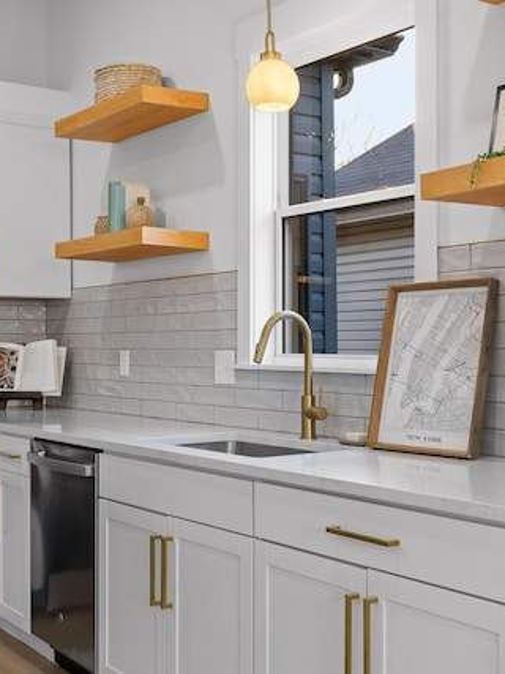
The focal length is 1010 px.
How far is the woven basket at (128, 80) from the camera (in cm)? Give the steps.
Endpoints: (94, 87), (161, 69)
Real size: about 27.4 cm
Apparent size = sqrt((161 - 94)^2 + (87 - 69)^2) = 69 px
Distance = focal length * real size / apparent size = 1010 * 27.4 / 69 = 401.1 cm
